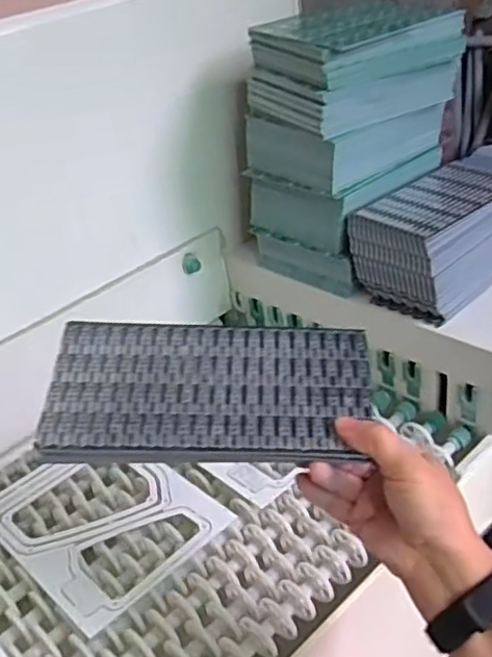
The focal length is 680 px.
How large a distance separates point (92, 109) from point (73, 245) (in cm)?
14.0

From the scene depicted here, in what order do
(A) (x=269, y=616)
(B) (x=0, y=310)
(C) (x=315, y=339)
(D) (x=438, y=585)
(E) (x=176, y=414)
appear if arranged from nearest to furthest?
(D) (x=438, y=585) < (E) (x=176, y=414) < (C) (x=315, y=339) < (A) (x=269, y=616) < (B) (x=0, y=310)

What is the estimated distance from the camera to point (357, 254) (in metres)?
0.729

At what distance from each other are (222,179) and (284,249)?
0.438 feet

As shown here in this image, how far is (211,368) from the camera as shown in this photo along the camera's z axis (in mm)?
473

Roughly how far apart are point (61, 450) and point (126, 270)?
398 millimetres

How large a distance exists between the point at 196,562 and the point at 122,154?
42.9cm

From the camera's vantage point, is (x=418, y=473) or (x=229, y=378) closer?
(x=418, y=473)

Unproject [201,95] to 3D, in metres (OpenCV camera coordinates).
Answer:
(-0.048, -0.257, 0.788)

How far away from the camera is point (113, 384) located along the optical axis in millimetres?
466

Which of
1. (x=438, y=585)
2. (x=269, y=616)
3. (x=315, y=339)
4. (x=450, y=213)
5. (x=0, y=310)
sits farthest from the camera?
(x=0, y=310)

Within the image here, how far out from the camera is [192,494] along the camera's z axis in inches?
26.49

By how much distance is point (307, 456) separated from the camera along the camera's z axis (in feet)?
1.412

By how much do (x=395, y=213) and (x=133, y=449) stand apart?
15.51 inches

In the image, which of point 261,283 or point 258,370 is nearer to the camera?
point 258,370

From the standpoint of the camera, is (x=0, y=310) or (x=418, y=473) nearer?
(x=418, y=473)

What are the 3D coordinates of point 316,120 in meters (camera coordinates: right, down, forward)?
(0.071, -0.204, 0.691)

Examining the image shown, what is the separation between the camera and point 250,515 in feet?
2.150

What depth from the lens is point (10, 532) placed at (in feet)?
2.191

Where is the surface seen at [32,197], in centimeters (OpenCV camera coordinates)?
(-21.6, -13.1, 71.8)

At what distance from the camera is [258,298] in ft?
2.939

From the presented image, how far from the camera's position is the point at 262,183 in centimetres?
80.4

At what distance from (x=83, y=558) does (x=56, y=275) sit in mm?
303
